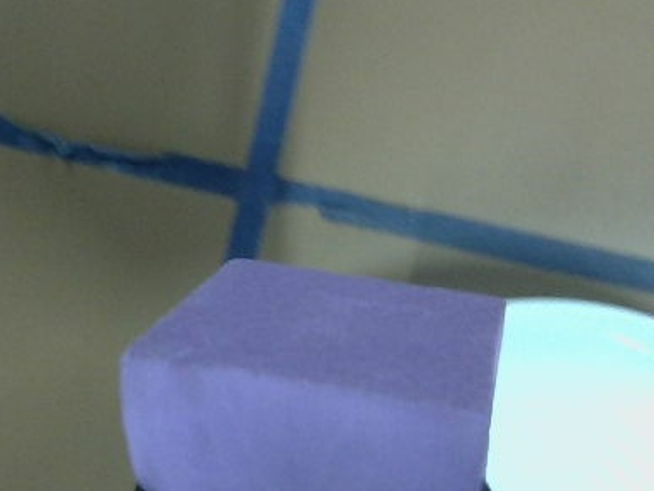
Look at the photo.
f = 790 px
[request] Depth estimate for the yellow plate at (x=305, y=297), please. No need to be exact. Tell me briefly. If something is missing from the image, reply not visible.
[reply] not visible
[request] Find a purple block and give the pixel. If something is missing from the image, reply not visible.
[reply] (x=320, y=422)
